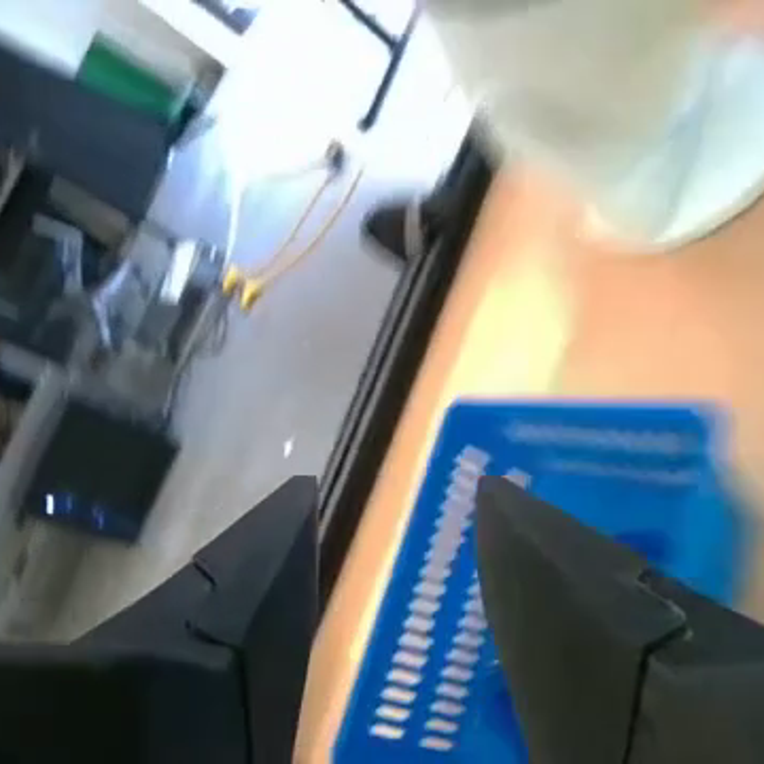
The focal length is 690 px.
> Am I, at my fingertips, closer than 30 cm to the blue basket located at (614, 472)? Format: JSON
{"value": true}
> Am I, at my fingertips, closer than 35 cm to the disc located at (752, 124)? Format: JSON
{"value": true}
